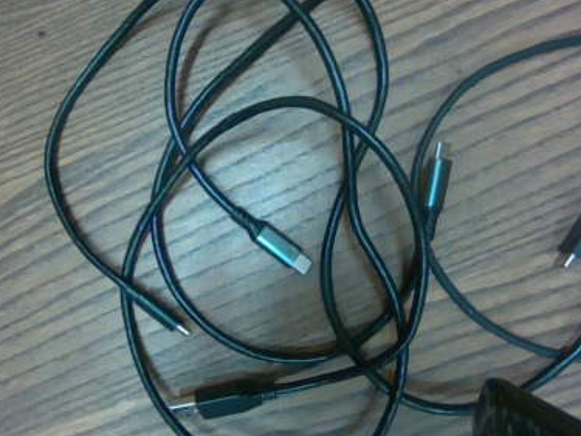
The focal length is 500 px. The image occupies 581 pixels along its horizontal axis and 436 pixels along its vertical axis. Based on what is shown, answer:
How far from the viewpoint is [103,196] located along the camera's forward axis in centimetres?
24.0

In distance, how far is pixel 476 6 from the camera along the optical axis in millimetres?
245

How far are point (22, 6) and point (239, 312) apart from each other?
0.629 feet

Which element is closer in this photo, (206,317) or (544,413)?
(544,413)

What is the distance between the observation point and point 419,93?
0.795 ft

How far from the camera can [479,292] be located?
238 mm

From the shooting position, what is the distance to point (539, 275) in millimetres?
238

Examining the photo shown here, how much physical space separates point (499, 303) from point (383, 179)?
76mm

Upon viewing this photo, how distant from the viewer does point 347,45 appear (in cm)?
24.3

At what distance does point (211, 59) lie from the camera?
0.798ft

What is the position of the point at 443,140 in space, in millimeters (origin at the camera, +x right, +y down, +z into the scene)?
(70, -36, 242)

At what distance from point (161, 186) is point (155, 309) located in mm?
58

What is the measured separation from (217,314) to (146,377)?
0.146ft

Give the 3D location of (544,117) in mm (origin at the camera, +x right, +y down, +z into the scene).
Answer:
(114, -46, 242)

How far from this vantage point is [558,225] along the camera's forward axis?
0.24 m

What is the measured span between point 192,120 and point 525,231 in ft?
0.53

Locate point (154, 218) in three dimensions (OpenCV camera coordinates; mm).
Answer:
(-66, 0, 236)

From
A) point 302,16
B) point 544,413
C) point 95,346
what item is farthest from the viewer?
point 95,346

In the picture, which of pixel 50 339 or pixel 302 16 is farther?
pixel 50 339

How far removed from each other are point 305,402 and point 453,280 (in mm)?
88

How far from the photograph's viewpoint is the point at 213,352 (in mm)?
236

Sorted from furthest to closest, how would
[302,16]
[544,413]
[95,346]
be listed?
[95,346]
[302,16]
[544,413]
